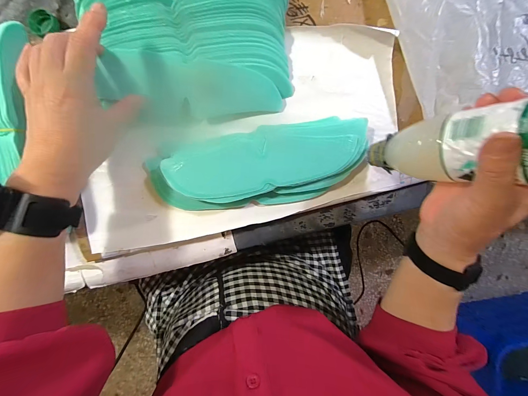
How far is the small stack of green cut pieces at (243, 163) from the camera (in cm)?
32.0
